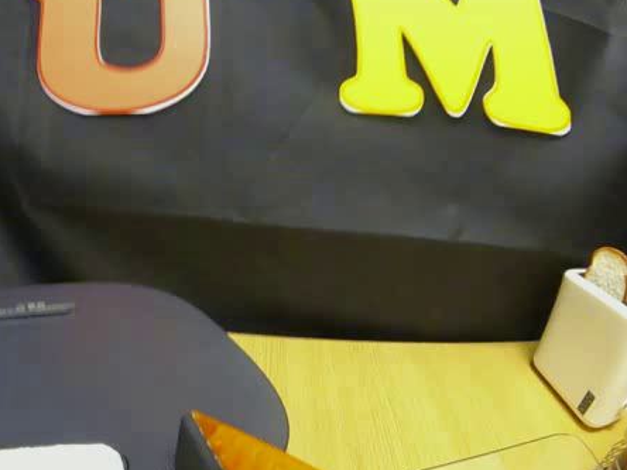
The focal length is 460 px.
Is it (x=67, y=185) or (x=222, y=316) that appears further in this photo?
(x=222, y=316)

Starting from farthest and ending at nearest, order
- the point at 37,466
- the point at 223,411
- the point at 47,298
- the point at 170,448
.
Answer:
the point at 47,298 > the point at 223,411 > the point at 170,448 > the point at 37,466

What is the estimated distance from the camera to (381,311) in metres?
0.64

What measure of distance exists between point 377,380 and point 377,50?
0.45 m

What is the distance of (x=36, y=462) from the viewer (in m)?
0.12

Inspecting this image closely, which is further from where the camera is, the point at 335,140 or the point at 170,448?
the point at 335,140

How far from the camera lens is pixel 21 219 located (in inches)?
23.04

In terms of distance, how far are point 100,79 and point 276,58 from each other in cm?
24.9

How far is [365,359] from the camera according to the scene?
597mm

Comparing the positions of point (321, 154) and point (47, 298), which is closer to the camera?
point (47, 298)

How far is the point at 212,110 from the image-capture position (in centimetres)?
55.9

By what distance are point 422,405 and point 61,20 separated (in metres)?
0.77

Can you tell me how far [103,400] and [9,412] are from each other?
41mm

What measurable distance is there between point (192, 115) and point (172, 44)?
0.12 m

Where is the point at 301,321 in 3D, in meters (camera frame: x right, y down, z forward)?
(-0.012, 0.136, 0.644)

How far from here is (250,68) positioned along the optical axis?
0.55m

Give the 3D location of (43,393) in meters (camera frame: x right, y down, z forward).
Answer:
(-0.108, 0.079, 0.156)

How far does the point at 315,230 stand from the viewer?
1.930 ft

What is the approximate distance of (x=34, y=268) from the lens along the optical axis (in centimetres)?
61.5

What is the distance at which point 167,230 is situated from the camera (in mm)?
583

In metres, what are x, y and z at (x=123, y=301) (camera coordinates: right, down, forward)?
(-0.113, 0.046, 0.252)

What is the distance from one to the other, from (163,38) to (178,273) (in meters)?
0.37

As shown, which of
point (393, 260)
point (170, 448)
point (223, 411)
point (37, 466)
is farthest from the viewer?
point (393, 260)
